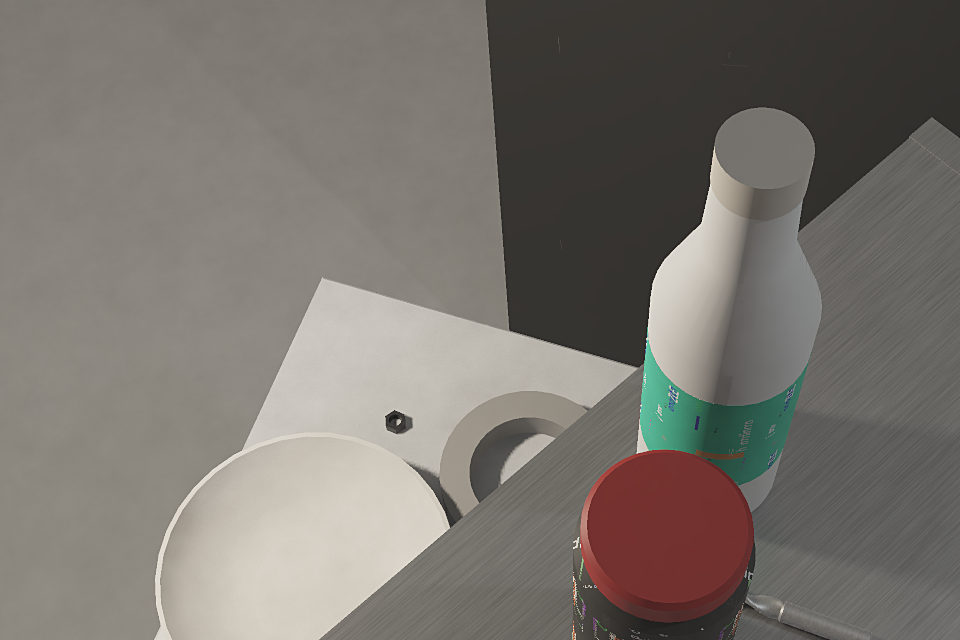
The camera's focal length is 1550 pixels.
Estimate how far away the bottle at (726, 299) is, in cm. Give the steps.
Actual span: about 5.9 cm
Edges: (654, 279), (818, 326)
Apparent span = sqrt((818 - 654)^2 + (326 - 279)^2) = 171 px
Depth = focal length * actual span / apparent span = 1550 * 5.9 / 171 = 53.5 cm
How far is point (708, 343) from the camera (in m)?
0.53
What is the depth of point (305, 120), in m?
2.19
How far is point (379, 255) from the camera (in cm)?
207.3
